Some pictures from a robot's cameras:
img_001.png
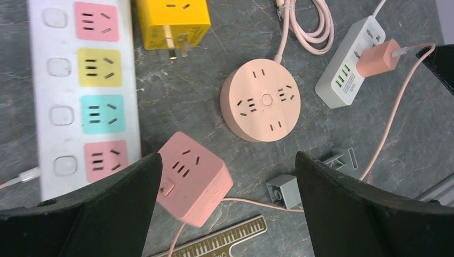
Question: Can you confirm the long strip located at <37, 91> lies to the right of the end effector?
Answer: Nope

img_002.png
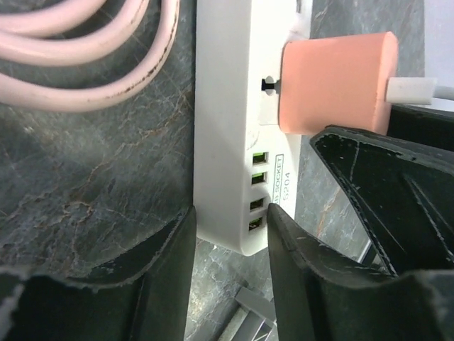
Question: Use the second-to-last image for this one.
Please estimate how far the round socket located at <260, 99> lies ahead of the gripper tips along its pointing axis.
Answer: 11.9 cm

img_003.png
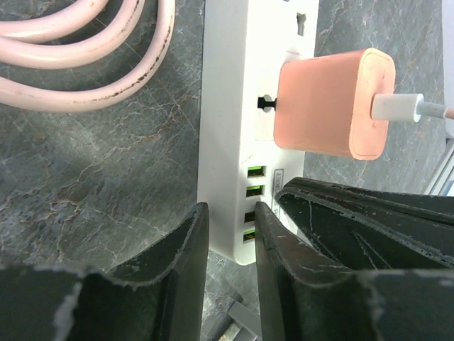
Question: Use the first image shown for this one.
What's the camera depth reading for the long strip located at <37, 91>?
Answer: 18.8 cm

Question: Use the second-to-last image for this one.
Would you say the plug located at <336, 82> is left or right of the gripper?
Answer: Right

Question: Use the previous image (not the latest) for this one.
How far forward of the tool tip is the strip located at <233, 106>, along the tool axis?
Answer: 2.4 cm

